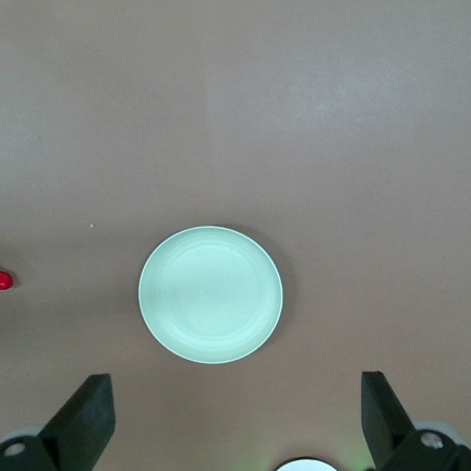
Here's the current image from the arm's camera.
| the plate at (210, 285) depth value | 66.8 cm |
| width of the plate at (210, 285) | 22.2 cm |
